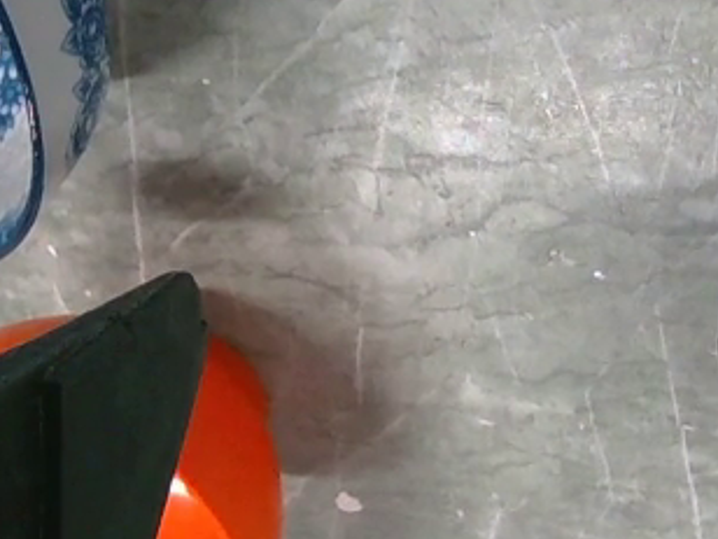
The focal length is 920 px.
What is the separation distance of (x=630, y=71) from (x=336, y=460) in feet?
0.56

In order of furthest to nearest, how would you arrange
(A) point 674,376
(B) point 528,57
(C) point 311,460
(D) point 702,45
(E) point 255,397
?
(C) point 311,460 → (E) point 255,397 → (A) point 674,376 → (B) point 528,57 → (D) point 702,45

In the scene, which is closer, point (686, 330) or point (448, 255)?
point (686, 330)

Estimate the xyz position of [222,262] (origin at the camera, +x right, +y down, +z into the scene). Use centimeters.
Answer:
(-3.8, -0.3, 27.2)

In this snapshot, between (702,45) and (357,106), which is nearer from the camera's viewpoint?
(702,45)

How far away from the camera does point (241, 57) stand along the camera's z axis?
0.22 meters

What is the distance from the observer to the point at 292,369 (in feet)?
0.93

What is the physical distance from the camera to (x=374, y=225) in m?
0.23

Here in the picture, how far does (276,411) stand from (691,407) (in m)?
0.14

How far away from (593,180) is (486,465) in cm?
10.5

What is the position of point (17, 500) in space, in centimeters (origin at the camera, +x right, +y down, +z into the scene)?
(-3.2, 2.2, 9.6)

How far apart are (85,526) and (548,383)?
0.476ft

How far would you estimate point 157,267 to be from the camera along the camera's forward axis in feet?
0.94

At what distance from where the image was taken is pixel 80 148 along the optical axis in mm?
209

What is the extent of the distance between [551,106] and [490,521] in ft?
0.47

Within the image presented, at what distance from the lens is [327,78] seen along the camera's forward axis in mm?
213

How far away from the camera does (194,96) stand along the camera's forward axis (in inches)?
9.39

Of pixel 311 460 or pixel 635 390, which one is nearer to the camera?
pixel 635 390

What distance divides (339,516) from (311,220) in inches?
4.76

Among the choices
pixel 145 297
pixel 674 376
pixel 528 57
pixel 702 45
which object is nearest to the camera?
pixel 145 297

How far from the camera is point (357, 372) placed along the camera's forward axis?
0.27m

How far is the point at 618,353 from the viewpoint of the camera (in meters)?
0.22

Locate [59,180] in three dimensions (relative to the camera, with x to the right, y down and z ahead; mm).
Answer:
(-62, -19, 203)
